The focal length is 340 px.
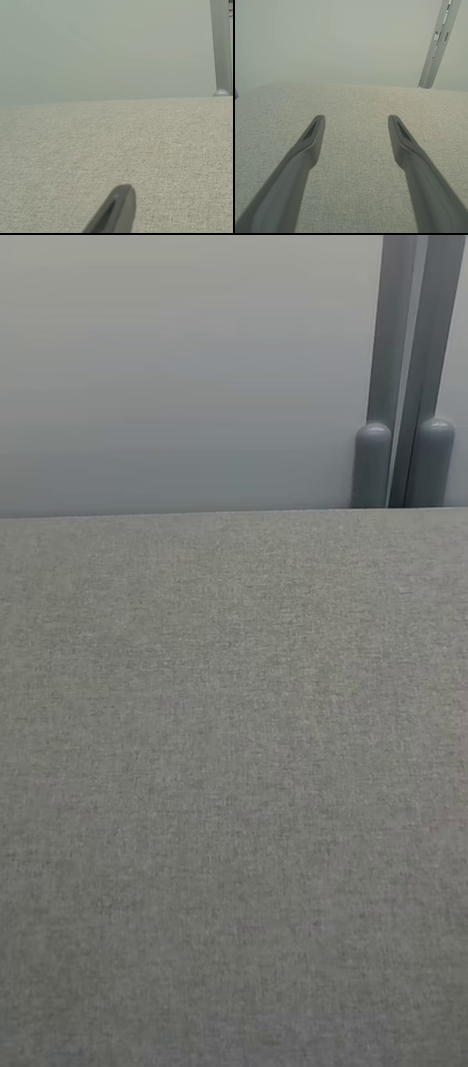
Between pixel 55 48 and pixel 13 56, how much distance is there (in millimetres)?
110

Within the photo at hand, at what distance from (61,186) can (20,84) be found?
2.066 ft

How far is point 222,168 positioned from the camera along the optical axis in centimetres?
28.0

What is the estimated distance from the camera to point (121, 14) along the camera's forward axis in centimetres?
74.3

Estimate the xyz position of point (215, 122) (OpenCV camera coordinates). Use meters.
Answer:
(0.107, 0.005, 0.360)

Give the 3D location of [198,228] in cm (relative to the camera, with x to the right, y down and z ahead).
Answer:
(5.6, 7.9, 22.8)

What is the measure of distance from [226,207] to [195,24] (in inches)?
21.13

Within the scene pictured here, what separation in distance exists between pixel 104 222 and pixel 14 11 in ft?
2.592

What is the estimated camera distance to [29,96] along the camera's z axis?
2.973ft

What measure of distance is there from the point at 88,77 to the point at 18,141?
17.32 inches

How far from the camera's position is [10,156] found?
381mm

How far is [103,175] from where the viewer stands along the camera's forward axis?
31.1 cm

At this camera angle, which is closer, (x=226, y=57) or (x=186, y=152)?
(x=186, y=152)

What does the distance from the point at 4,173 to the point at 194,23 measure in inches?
19.78

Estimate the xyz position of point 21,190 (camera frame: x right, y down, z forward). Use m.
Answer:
(-0.083, 0.067, 0.320)

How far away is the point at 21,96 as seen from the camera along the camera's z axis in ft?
2.996

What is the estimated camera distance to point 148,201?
264 mm

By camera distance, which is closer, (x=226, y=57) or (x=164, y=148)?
(x=164, y=148)

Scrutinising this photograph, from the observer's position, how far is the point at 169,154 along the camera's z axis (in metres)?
0.318

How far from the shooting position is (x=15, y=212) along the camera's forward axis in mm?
294
